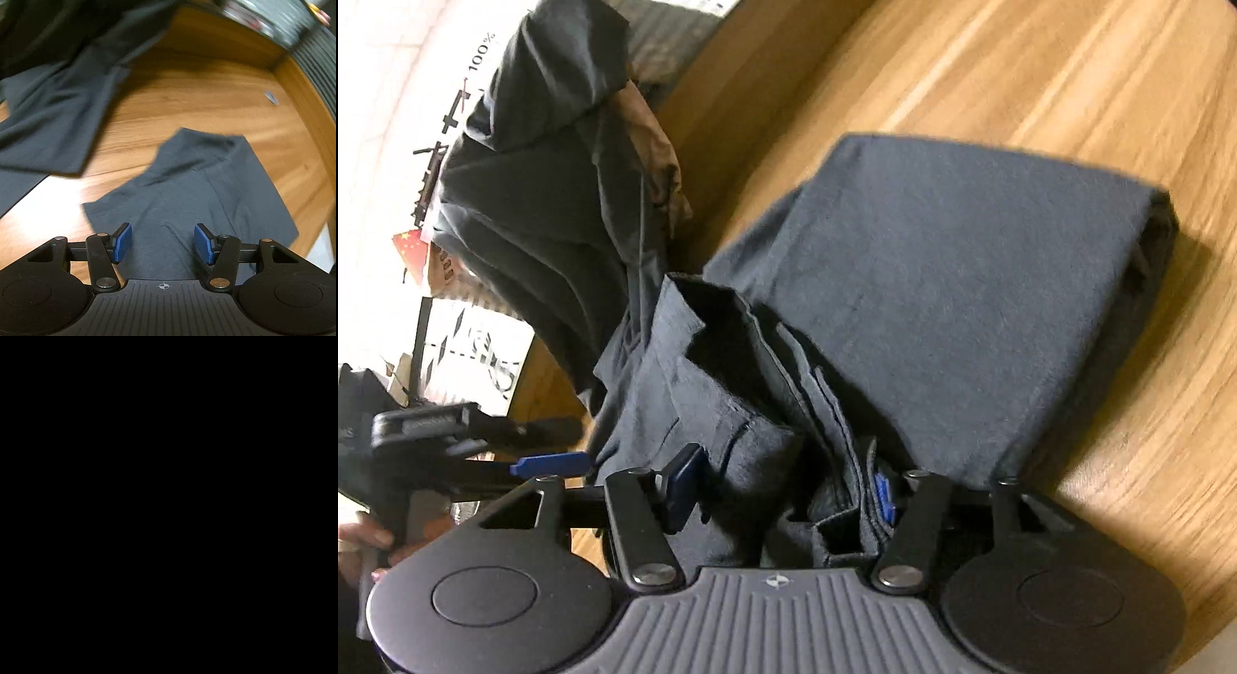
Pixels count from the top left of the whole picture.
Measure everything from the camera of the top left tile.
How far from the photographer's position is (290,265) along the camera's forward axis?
6.1cm

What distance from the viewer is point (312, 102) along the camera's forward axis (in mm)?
512

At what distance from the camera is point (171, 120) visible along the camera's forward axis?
31.3cm

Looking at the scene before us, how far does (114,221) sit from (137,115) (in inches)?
6.45

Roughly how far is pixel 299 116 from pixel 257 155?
39.7 cm

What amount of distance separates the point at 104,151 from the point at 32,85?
0.494 feet

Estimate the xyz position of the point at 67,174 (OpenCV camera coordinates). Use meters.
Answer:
(-0.123, 0.007, 0.215)

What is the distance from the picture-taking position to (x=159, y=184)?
0.25 m

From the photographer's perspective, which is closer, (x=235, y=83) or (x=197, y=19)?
(x=197, y=19)

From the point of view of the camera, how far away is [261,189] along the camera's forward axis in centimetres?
30.9

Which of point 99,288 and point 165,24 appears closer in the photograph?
point 99,288

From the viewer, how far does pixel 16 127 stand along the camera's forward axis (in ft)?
0.60

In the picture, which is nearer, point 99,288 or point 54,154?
point 99,288

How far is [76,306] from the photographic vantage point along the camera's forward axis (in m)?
0.04

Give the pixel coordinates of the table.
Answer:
(192, 98)

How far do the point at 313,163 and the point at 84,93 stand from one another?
65.0 centimetres

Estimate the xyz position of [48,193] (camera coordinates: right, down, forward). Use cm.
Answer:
(-14.2, 2.9, 19.6)

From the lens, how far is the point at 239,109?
16.14 inches
